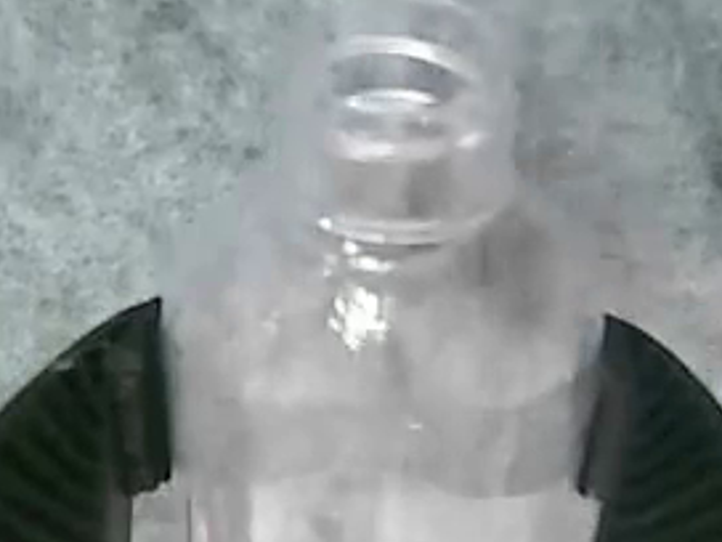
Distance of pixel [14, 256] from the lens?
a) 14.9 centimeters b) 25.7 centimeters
a
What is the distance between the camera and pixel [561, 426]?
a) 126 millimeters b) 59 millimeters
a
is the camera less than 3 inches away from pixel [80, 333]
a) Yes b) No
b
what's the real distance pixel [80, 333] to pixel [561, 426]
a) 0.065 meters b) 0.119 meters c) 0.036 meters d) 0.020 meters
a
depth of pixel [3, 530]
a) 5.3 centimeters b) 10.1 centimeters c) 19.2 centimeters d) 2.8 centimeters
b
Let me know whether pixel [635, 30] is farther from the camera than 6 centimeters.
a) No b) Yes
b
